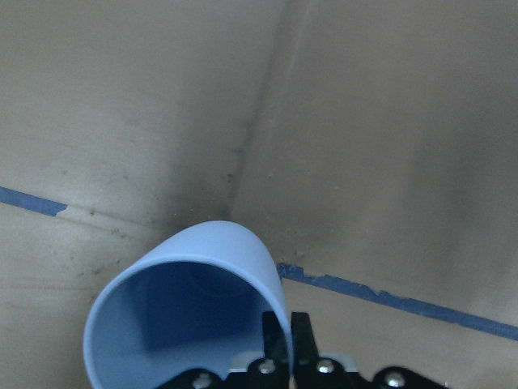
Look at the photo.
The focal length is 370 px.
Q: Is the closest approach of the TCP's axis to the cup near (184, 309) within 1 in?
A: nope
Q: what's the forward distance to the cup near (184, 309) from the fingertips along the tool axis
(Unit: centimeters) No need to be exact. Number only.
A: 6
